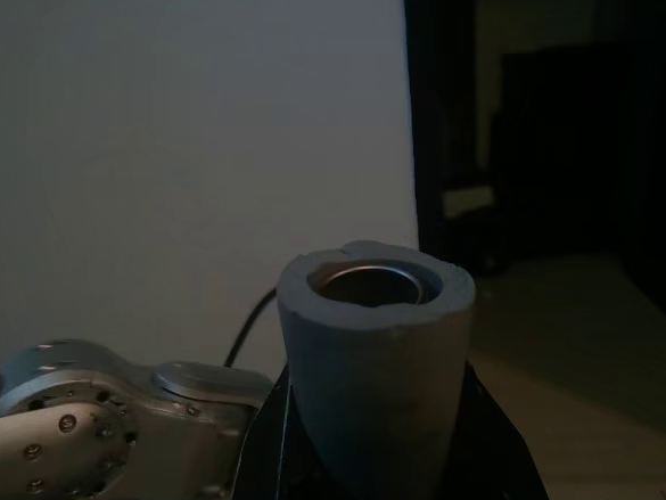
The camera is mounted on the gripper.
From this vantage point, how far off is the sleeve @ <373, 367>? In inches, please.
~2.2 inches
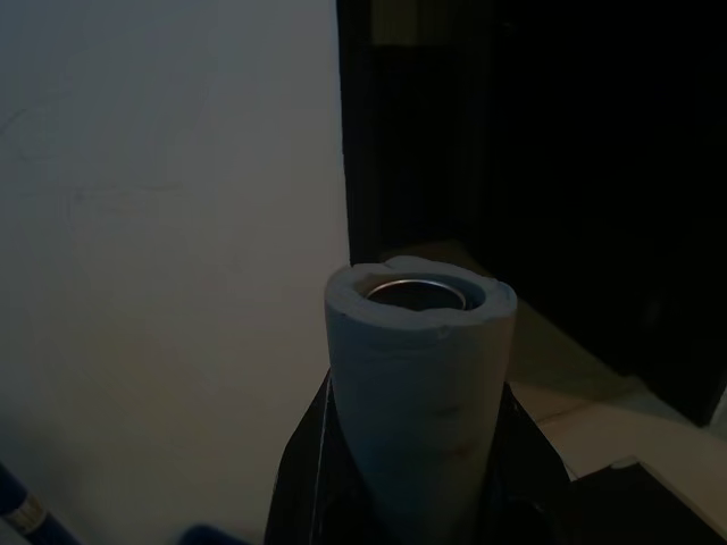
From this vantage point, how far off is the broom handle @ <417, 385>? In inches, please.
~2.3 inches
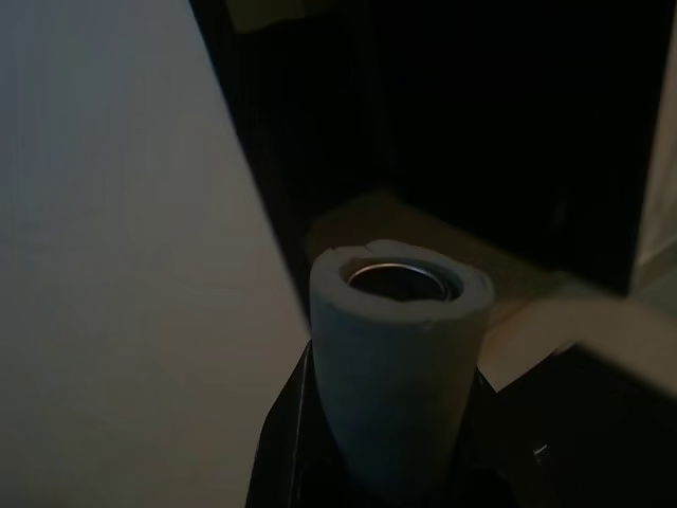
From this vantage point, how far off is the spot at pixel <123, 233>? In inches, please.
~16.2 inches
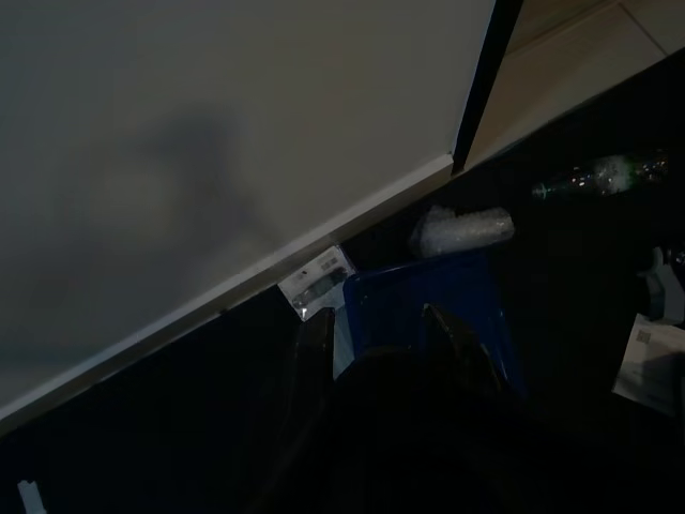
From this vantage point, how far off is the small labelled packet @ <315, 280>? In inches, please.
~27.1 inches
